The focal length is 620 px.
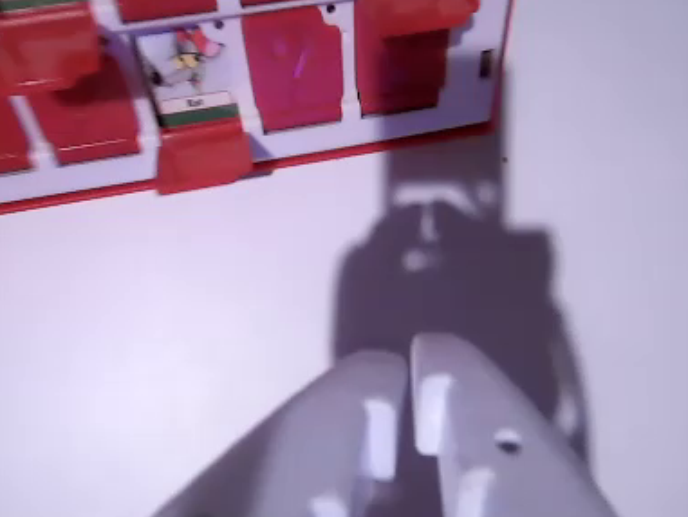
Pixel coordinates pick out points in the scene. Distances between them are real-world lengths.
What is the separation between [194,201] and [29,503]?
11.6 cm

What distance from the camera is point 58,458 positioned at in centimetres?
20.8

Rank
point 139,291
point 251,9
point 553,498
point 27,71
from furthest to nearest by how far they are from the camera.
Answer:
point 139,291
point 251,9
point 27,71
point 553,498

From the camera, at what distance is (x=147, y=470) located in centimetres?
21.1

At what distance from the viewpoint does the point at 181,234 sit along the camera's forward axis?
0.214 m

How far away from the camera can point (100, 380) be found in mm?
210

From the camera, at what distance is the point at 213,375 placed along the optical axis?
21.4cm

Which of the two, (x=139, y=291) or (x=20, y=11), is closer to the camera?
(x=20, y=11)

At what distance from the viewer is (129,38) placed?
6.85 inches

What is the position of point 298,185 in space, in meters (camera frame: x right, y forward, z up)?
(-0.016, 0.218, 0.026)

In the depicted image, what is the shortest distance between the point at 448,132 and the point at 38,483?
184 mm

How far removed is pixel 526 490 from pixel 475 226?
0.165 meters

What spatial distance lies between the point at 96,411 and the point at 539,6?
0.209m

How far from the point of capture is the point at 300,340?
21.7 cm

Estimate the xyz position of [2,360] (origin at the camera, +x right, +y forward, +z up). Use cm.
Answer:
(-11.4, 20.7, -3.4)

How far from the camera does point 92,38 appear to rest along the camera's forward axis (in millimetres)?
157

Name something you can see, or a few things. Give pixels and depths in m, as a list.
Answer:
- bare white table (29,418): 0.208 m
- red-and-white flap board (488,75): 0.201 m

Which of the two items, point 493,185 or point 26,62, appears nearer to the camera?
point 26,62
